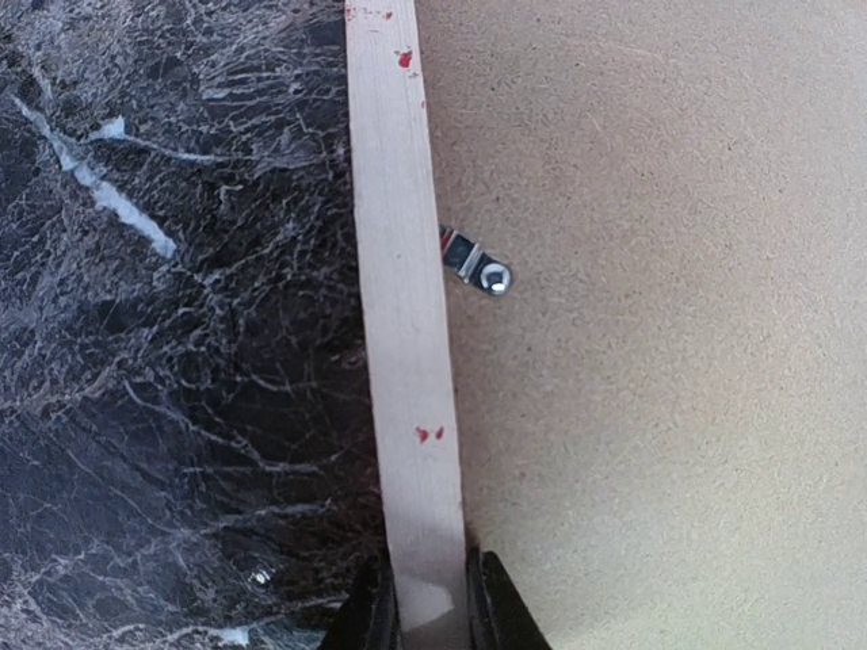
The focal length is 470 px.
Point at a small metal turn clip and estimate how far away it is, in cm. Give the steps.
Position in the image: (465, 256)
Edge pixels: (440, 239), (507, 290)
Size in the image = √((507 − 440)² + (290 − 239)²) = 84 px
Actual size ≈ 1.8 cm
Distance = focal length × actual size ÷ size in the image = 470 × 1.8 ÷ 84 = 10.1 cm
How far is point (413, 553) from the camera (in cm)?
9.2
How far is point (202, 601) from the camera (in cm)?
9.9
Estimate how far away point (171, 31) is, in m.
0.098
